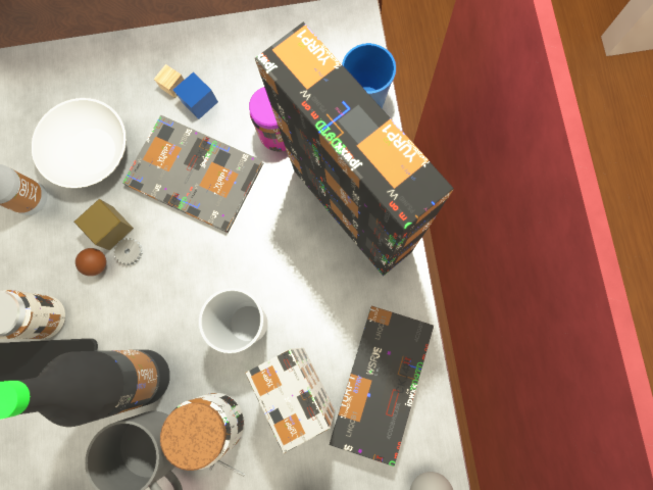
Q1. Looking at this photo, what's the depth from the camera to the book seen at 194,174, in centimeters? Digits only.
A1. 77.6

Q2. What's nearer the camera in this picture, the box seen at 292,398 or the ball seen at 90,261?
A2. box

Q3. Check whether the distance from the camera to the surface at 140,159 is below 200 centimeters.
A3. yes

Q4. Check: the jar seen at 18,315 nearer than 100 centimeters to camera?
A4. yes

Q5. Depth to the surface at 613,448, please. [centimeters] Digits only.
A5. 58.1

